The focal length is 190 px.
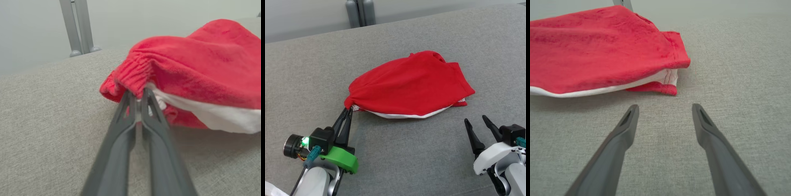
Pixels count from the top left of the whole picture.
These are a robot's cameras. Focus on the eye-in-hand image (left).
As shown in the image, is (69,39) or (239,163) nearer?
(239,163)

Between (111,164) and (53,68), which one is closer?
(111,164)

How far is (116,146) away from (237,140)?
170 mm

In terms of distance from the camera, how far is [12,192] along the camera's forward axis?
0.534 ft

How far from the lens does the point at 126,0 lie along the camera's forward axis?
0.622 metres

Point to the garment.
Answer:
[225,66]

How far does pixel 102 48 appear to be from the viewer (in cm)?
68.6

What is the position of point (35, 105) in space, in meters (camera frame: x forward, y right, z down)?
(0.244, -0.121, 0.009)

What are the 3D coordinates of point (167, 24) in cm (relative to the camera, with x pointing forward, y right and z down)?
(75.1, 15.0, -29.7)

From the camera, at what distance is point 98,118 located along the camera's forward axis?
0.222 metres

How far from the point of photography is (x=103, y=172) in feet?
0.207

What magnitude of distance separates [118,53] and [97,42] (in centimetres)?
34.4

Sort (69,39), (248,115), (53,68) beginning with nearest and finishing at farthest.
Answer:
(248,115), (53,68), (69,39)

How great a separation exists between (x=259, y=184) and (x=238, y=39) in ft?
0.611

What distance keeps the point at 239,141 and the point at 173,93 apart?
127mm

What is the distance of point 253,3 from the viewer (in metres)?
0.902

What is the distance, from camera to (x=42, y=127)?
0.214 m

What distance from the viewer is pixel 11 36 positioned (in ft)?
1.790
